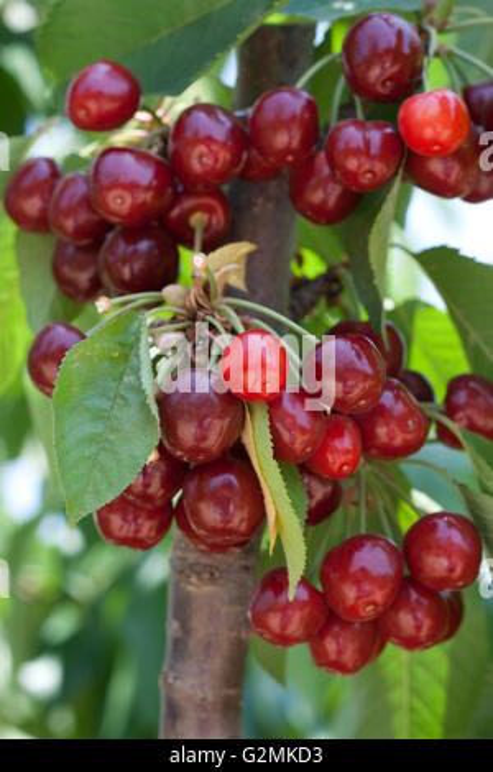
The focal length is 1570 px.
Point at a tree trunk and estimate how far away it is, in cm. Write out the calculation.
Position in the image: (230, 577)
Endpoints: (196, 735), (285, 30)
Size in pixels = sqrt((285 - 196)^2 + (735 - 30)^2) = 711 px
True size ≈ 24.8 cm
Distance = focal length * true size / size in pixels = 1570 * 24.8 / 711 = 54.8 cm
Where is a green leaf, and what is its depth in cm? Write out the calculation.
Position in the image: (102, 416)
Endpoints: (87, 513), (117, 317)
Size in pixels = sqrt((117 - 87)^2 + (513 - 317)^2) = 198 px
True size ≈ 5.5 cm
Distance = focal length * true size / size in pixels = 1570 * 5.5 / 198 = 43.6 cm
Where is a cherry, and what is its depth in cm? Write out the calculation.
Position in the image: (199, 416)
Endpoints: (194, 370), (204, 462)
Size in pixels = sqrt((204 - 194)^2 + (462 - 370)^2) = 93 px
True size ≈ 2.6 cm
Distance = focal length * true size / size in pixels = 1570 * 2.6 / 93 = 43.9 cm
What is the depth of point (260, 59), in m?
0.57
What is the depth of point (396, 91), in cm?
50.7
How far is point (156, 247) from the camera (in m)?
0.52
